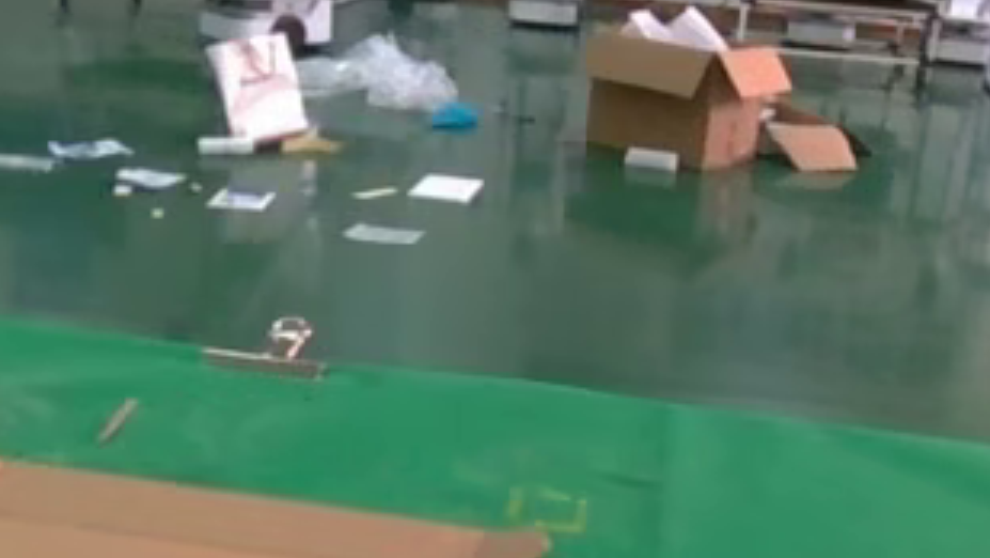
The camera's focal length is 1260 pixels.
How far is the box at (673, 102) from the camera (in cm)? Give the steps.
Real size ≈ 56.2 cm
Opposite edges: (592, 93), (761, 112)
Size in pixels = √((761 − 592)² + (112 − 93)²) = 170 px
Depth = focal length × real size / size in pixels = 1260 × 56.2 / 170 = 416.5 cm
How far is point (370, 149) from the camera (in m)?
3.987
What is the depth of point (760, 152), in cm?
432.1
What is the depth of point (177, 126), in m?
4.035
